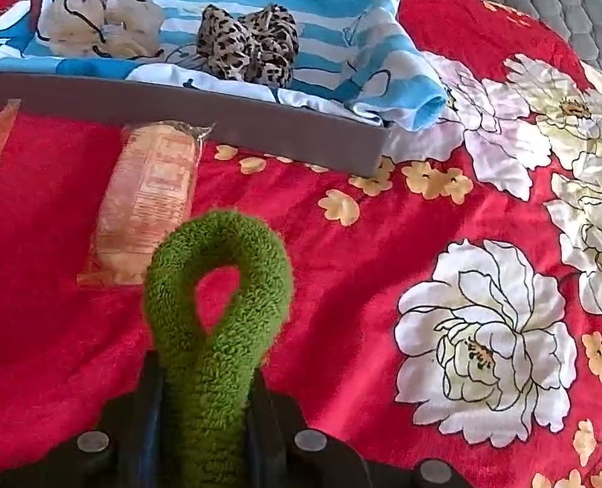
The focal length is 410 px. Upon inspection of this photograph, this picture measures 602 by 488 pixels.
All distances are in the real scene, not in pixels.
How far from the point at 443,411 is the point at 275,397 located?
9.9cm

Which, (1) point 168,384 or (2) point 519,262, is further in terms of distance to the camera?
(2) point 519,262

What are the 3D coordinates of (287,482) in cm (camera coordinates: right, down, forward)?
(0.0, 4.5, 6.9)

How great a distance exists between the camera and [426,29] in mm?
348

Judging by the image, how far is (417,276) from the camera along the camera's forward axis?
19.1cm

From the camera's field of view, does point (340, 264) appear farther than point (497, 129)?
No

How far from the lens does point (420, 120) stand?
7.95 inches

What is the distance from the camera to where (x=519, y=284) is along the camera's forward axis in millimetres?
196

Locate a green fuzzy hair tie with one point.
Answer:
(218, 324)

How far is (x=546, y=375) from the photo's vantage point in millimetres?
168

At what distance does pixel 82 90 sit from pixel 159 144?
0.243 ft

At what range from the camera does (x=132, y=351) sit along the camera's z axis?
0.158 meters

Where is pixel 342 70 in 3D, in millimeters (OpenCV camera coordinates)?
(33, -116, 262)

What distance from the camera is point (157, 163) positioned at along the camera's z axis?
188 millimetres

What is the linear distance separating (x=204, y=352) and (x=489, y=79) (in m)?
0.331

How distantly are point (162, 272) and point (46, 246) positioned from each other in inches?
4.16

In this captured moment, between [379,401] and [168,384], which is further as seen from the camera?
[379,401]

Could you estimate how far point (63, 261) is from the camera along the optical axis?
0.172m
